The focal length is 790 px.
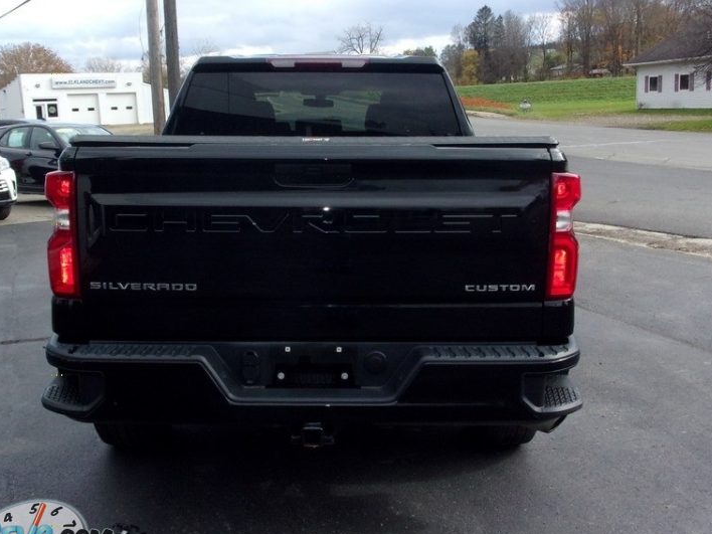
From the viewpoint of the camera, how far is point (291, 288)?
3201 mm

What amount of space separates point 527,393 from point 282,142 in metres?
1.42

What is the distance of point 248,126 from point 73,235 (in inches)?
71.4

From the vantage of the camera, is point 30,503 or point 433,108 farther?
point 433,108

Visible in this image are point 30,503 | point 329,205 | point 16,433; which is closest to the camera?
point 329,205

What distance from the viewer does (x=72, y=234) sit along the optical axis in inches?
126

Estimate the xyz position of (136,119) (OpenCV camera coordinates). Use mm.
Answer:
(-21556, -14507, 76791)

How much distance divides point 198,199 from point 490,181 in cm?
116

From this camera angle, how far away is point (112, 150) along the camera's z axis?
10.2ft

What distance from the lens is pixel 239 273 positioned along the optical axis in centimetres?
320

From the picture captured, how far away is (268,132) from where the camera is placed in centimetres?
478

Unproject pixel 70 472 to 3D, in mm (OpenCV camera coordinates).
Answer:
(-1460, 1049, 4074)

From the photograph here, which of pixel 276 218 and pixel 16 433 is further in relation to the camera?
pixel 16 433

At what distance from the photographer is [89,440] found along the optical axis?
4.48 m

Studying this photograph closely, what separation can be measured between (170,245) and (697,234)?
9.16m

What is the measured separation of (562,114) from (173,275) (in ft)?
178

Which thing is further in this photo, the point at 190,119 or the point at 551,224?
the point at 190,119

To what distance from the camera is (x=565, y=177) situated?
126 inches

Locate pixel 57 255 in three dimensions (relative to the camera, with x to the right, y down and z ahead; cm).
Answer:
(-123, -5, 325)

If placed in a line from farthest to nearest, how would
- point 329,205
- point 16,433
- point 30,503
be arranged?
point 16,433 → point 30,503 → point 329,205

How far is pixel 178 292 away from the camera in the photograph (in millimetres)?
3216

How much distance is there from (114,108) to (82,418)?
251 feet

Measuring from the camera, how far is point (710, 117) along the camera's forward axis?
140 feet
